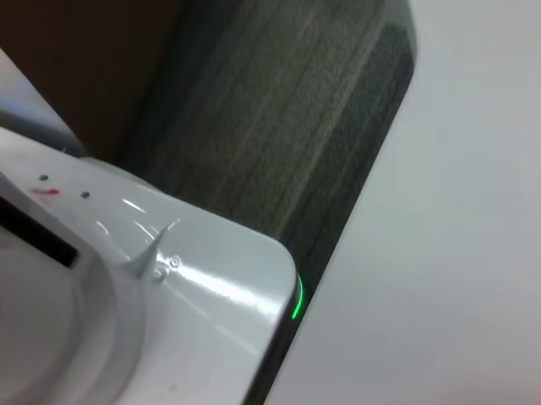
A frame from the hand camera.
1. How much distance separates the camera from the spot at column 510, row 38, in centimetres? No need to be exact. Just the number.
26
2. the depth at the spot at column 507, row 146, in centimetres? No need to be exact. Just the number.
25
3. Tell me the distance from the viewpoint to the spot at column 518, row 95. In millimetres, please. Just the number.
253
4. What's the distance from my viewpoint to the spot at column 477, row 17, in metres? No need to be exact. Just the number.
0.27
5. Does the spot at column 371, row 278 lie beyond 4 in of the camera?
Yes
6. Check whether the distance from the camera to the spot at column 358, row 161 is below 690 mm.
No
